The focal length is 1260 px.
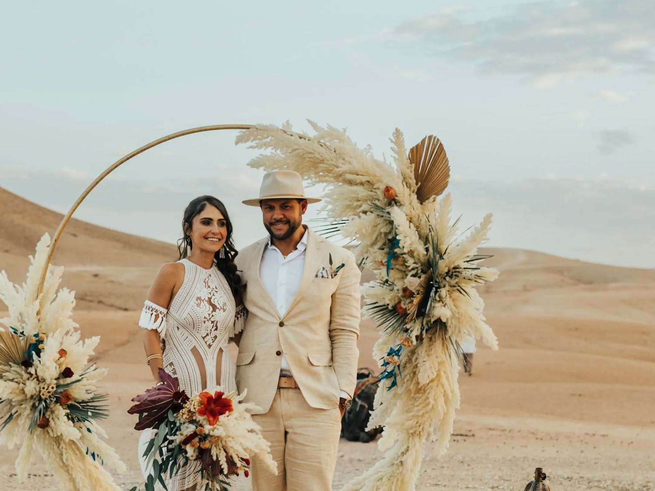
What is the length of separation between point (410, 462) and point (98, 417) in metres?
1.82

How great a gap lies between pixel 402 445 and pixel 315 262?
157cm

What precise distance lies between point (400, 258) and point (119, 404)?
9.78 meters

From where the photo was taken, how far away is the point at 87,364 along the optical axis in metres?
6.76

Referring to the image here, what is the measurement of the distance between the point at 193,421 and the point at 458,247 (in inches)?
70.1

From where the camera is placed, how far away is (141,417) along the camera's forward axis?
6.14 m

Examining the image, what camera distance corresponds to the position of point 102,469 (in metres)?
6.76

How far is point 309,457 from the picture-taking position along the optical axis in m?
6.16

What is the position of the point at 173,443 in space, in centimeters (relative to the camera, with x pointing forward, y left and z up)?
(610, 75, -97)

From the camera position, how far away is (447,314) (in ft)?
22.0

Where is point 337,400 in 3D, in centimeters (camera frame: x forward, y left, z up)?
(627, -5, -77)

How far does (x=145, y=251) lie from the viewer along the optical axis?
248ft

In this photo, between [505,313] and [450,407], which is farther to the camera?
[505,313]

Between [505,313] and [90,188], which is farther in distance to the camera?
[505,313]

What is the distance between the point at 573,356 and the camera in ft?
78.6

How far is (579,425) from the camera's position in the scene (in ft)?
53.6

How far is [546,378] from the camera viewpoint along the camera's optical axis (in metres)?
21.6

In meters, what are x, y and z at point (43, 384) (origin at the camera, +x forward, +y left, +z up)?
(6.50, 1.48, -0.73)

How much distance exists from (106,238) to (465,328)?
7368 centimetres

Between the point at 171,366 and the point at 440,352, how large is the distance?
5.05ft
